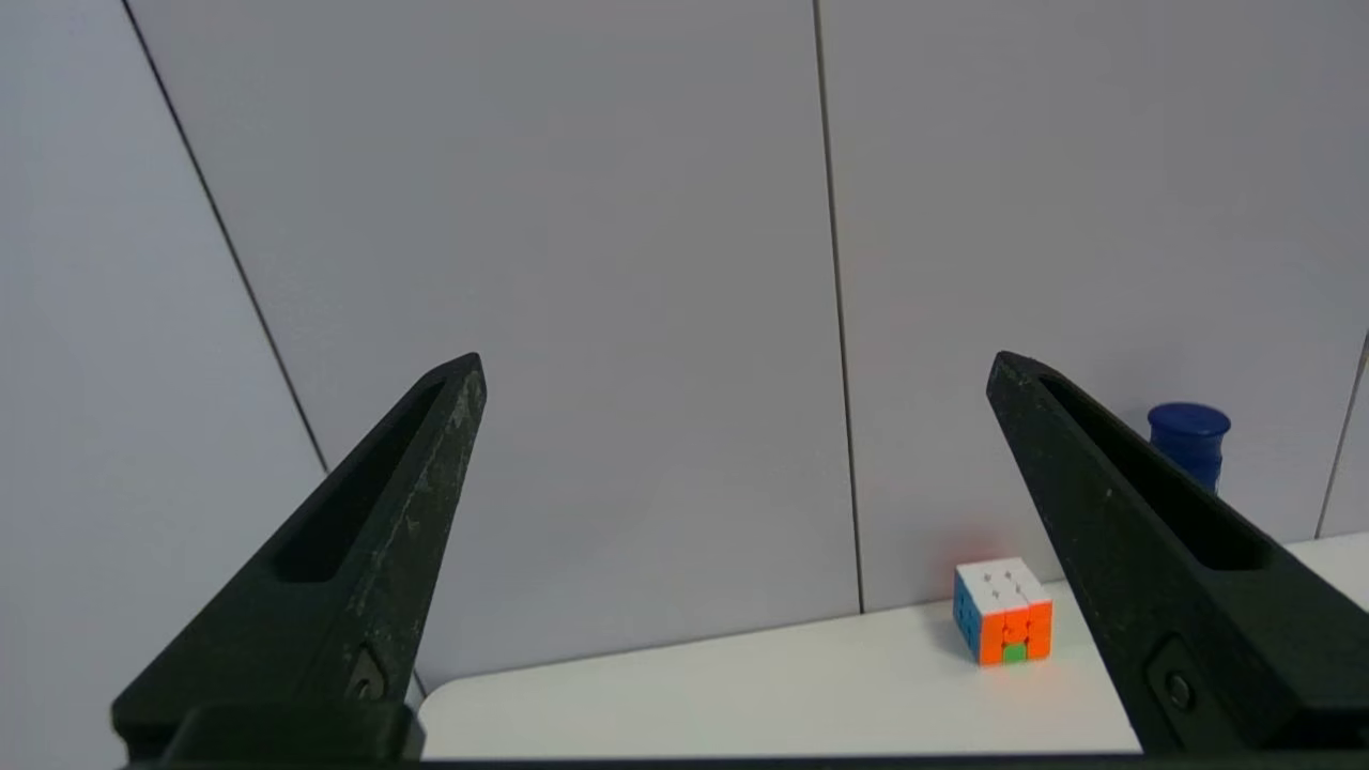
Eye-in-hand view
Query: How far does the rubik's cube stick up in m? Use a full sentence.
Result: In this pose, the height of the rubik's cube is 0.055 m.
